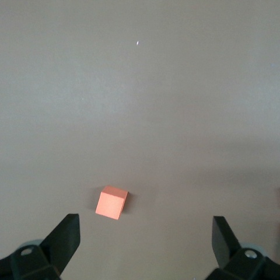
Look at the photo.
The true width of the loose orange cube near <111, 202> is 6.8cm.
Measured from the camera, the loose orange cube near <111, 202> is 58.2cm away.
